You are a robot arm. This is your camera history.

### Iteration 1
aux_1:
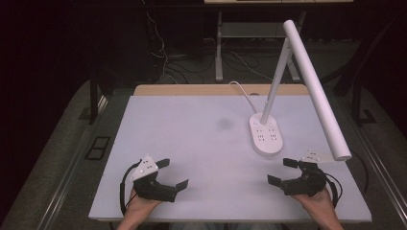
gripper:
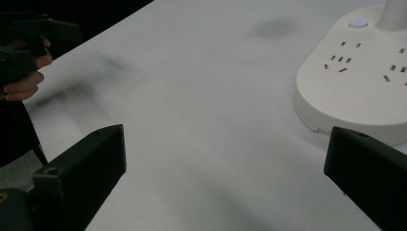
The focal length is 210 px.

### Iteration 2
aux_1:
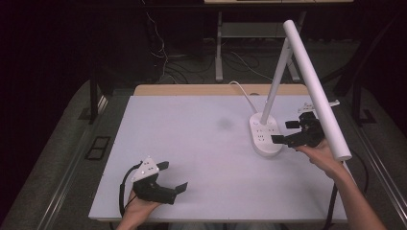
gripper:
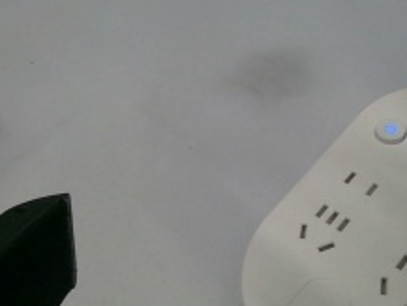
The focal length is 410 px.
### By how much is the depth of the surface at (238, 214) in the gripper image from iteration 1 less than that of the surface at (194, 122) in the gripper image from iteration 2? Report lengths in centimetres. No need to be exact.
14 centimeters.

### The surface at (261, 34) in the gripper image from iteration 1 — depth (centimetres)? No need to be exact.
31 centimeters.

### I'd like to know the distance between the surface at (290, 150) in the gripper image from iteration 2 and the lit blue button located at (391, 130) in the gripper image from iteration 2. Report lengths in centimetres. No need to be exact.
7 centimeters.

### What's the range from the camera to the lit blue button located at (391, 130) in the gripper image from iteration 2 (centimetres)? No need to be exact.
21 centimeters.

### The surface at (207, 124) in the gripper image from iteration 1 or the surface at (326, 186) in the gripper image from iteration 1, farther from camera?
The surface at (207, 124) in the gripper image from iteration 1.

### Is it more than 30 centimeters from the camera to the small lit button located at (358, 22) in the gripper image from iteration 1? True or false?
False.

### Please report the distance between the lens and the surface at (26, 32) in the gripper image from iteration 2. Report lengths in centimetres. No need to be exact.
45 centimeters.

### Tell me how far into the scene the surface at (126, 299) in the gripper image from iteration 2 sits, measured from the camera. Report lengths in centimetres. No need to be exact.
23 centimeters.

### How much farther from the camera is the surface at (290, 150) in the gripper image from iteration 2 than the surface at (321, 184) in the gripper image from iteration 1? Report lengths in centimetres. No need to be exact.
11 centimeters.

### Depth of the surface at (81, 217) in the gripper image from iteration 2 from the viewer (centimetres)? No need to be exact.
28 centimeters.

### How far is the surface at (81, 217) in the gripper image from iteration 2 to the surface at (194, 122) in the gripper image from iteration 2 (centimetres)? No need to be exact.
10 centimeters.

